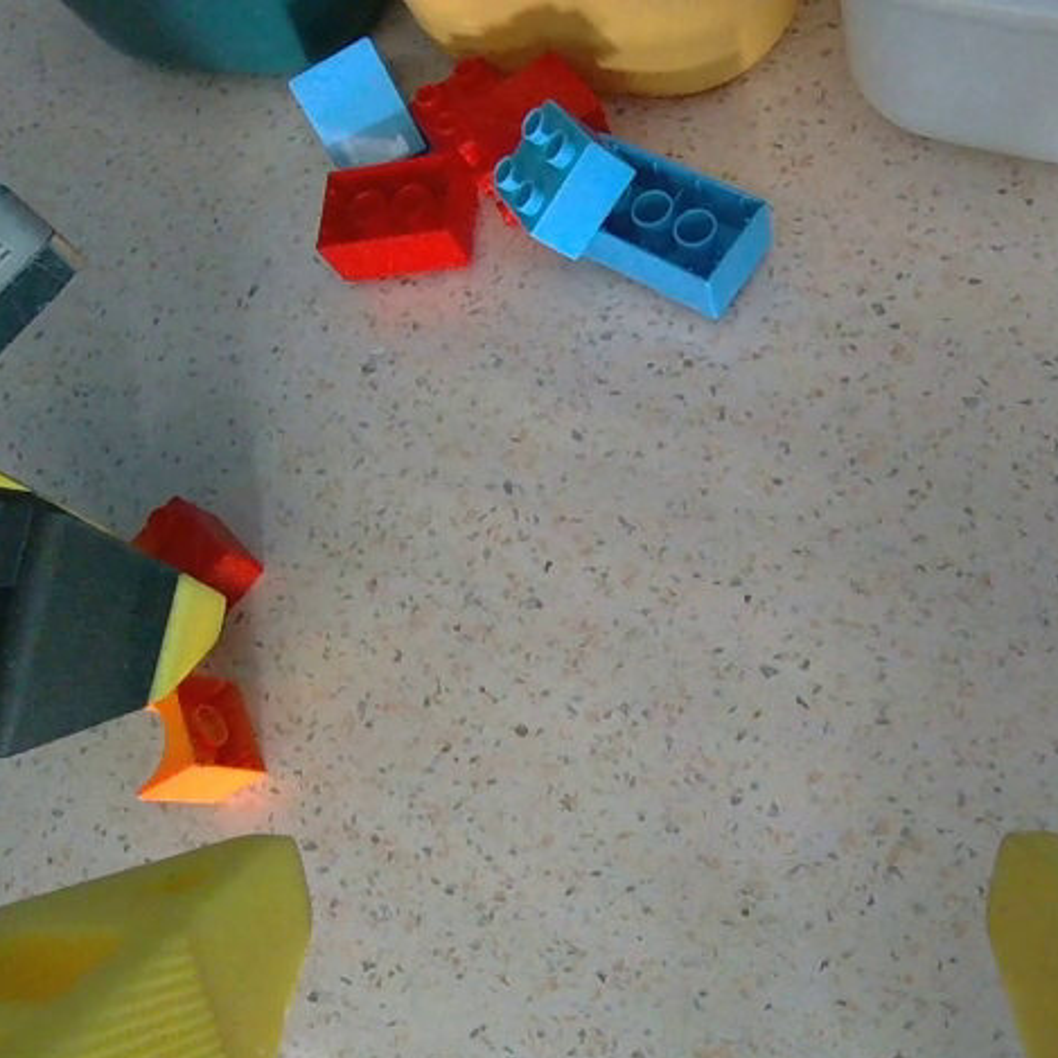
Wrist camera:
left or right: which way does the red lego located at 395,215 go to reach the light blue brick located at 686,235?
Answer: right
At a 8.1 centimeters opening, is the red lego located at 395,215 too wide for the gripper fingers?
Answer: no
